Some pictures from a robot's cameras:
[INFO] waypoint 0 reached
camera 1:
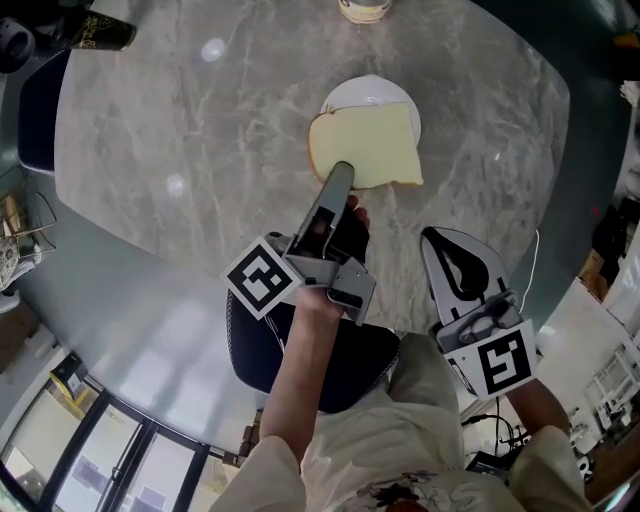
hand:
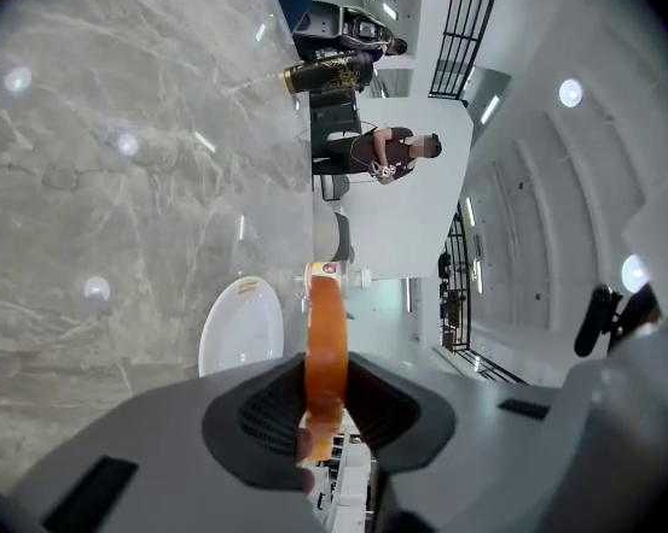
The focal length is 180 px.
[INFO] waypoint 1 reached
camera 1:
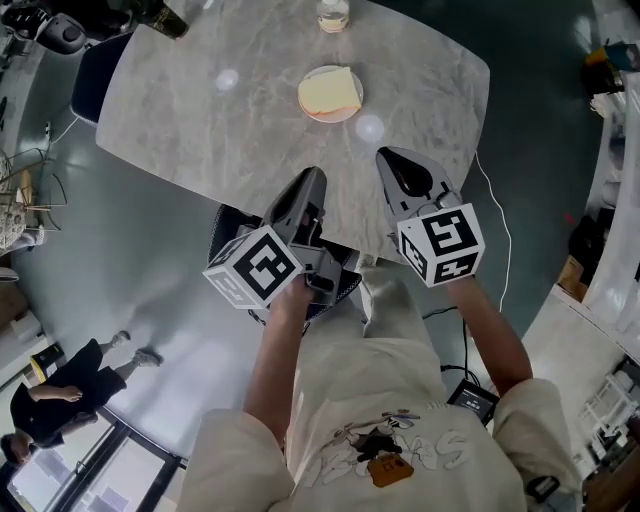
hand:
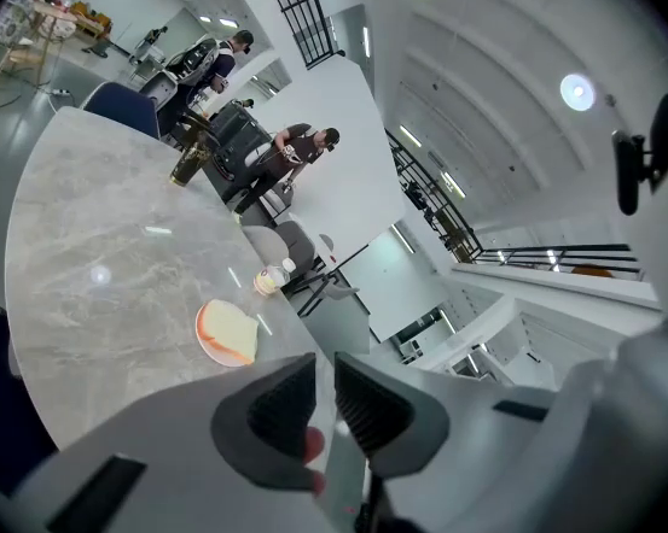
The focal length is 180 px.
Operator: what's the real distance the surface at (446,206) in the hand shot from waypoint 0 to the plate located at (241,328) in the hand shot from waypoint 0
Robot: About 134.7 in.
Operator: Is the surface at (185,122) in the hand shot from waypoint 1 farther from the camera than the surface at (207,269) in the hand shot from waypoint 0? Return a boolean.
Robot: True
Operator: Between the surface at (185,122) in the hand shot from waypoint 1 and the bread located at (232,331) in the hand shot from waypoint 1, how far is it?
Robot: About 83.9 in.
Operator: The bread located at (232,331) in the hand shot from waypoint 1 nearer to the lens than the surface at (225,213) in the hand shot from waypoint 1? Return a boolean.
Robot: True
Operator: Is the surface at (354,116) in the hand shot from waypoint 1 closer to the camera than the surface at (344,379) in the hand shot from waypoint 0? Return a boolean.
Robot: False
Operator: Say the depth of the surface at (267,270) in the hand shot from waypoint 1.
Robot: About 19.6 in.
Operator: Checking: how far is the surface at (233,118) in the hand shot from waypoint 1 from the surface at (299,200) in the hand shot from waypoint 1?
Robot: About 79.0 in.
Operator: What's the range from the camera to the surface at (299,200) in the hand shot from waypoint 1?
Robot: About 116.6 in.
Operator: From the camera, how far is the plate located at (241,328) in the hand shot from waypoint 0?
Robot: About 6.7 in.
